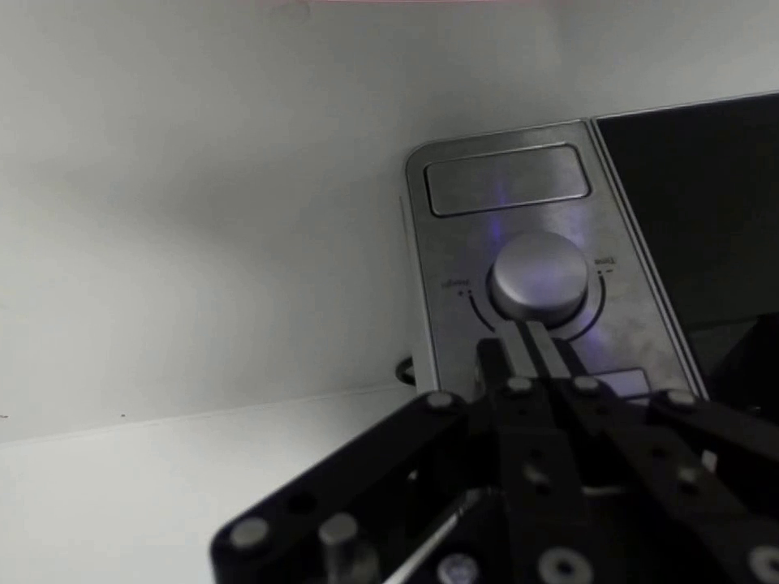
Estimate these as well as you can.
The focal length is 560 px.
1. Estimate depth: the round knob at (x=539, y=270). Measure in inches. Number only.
7.0
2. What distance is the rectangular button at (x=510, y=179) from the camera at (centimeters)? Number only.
21.2
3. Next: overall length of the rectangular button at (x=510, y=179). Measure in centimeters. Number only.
5.9
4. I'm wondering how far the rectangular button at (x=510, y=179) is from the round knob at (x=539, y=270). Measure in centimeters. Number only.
5.0
